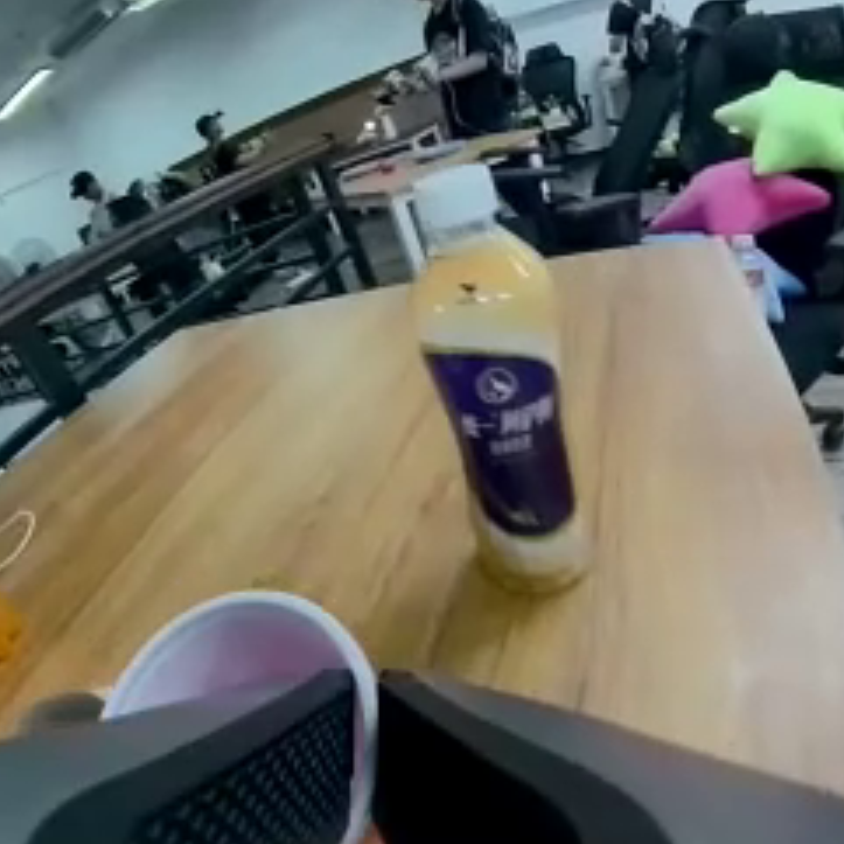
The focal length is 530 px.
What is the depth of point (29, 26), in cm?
413.7
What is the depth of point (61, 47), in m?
4.35
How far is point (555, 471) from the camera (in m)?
0.24
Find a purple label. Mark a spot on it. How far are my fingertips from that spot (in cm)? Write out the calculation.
Where the fingertips would meet: pixel (339, 679), depth ≈ 10.7 cm
Purple label: pixel (499, 404), depth ≈ 21.6 cm
Ahead = object depth - fingertip depth = 21.6 - 10.7 = 10.9 cm
Right of the fingertips ≈ 5.9 cm
Down from the fingertips ≈ -6.4 cm
Total distance = sqrt(ahead^2 + right^2 + down^2) = sqrt(10.9^2 + 5.9^2 + (-6.4)^2) = 13.9 cm
